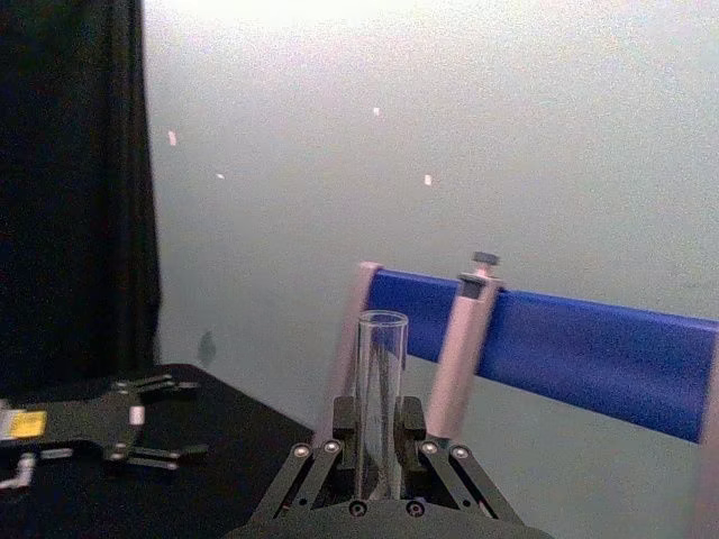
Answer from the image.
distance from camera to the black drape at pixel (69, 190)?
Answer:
Looks like 34.0 inches.
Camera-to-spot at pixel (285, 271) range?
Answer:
Maybe 26.7 inches.
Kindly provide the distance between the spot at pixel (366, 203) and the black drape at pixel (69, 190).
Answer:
25.9 inches
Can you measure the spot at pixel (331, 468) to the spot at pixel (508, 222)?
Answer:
It comes to 14.2 inches.
